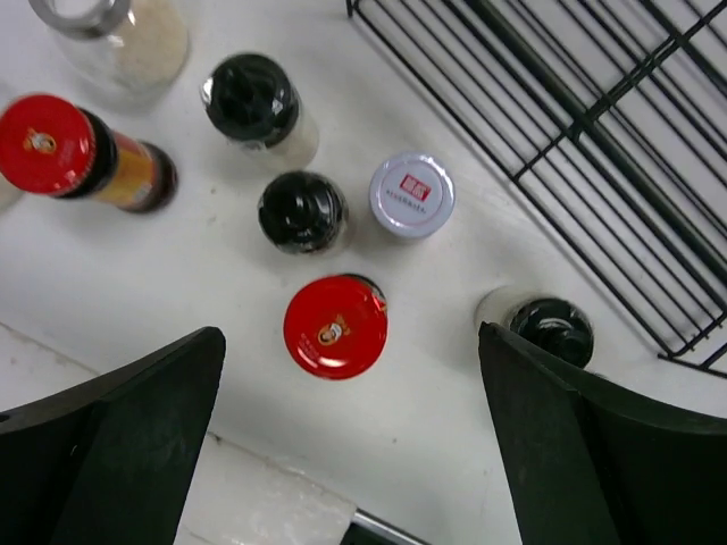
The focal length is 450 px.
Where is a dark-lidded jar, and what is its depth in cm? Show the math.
Location: (303, 216)
Endpoints: (305, 172), (305, 253)
Size in pixels = 253 - 172 = 81 px
Real size ≈ 5.6 cm
Distance from the camera = focal length * real size / size in pixels = 450 * 5.6 / 81 = 31.1 cm
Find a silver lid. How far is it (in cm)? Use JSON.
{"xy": [99, 22], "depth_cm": 31.7}
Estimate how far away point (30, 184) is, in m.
0.29
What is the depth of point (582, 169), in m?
0.40
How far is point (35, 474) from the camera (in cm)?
6.5
